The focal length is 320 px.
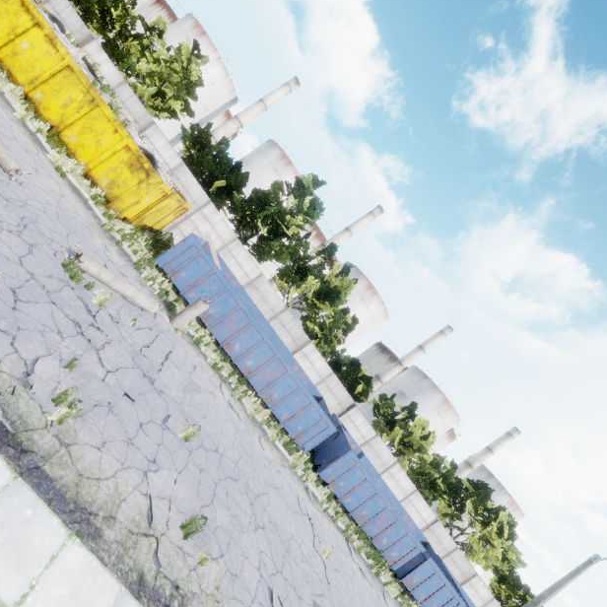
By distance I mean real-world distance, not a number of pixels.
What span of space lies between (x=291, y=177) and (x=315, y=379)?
1486 inches

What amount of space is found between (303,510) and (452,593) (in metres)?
13.0

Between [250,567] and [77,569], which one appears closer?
[77,569]

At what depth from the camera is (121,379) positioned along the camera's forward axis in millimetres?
6916

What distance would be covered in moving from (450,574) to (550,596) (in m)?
9.45

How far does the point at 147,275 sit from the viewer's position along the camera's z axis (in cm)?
1216

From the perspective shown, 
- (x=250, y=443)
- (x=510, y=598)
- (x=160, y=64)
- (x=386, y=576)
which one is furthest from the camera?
(x=510, y=598)

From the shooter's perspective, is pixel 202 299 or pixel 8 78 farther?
pixel 8 78

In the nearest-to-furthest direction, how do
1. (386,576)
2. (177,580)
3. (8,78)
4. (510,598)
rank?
(177,580) → (8,78) → (386,576) → (510,598)

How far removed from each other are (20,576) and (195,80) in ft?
90.5

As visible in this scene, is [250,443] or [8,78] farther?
[8,78]

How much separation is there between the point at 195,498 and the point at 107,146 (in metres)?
14.0

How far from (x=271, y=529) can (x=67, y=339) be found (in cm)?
712

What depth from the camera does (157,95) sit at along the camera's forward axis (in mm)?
20745

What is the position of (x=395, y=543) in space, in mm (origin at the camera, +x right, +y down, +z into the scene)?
(4881, 12753, 16550)

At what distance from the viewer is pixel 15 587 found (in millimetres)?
3218

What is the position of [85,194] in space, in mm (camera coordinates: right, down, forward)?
(-8332, -4145, 12085)

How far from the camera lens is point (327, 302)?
930 inches

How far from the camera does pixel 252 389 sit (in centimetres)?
1529

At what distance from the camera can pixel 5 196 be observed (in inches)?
296

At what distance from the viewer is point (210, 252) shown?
60.8ft

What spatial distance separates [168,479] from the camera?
6.20 meters

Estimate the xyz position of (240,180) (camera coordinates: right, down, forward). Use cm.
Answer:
(-513, -1001, 2593)
